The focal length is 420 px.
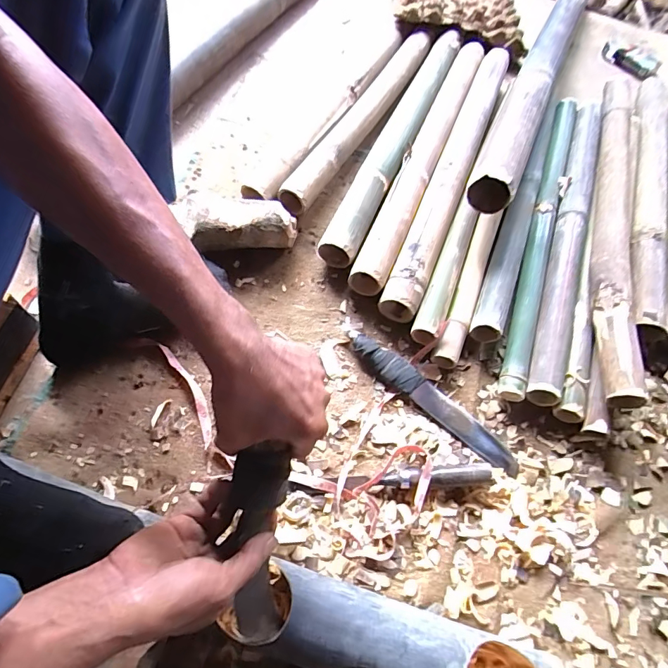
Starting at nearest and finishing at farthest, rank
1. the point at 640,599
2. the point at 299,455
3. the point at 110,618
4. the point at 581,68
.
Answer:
the point at 110,618 < the point at 299,455 < the point at 640,599 < the point at 581,68

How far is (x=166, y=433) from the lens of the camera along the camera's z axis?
1.675 feet

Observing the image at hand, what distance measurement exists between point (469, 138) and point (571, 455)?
523 millimetres

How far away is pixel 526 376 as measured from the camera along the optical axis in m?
0.546

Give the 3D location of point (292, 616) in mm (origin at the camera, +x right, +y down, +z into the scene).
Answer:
(-39, 258, 379)

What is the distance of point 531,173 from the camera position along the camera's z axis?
701 mm

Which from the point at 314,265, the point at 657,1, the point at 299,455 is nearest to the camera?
the point at 299,455

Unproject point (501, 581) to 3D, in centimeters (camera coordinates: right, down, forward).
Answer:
(18.5, 27.4, 46.8)

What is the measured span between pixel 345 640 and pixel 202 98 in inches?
34.42

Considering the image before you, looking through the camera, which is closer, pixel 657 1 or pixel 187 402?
pixel 187 402

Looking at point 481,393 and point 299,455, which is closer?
point 299,455

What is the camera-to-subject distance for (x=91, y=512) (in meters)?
0.381

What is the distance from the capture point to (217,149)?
0.742 m

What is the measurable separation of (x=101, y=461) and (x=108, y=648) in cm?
26.9

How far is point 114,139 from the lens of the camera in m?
0.279

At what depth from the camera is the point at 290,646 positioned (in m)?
0.377

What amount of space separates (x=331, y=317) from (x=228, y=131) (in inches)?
16.57

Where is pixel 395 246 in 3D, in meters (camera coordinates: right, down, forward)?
(0.088, -0.127, 0.611)

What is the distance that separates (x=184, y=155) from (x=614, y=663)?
895 millimetres

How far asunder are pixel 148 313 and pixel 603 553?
2.008 feet

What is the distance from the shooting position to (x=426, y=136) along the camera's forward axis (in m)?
0.725

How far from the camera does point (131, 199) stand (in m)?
0.273

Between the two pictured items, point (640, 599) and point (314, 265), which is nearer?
point (640, 599)
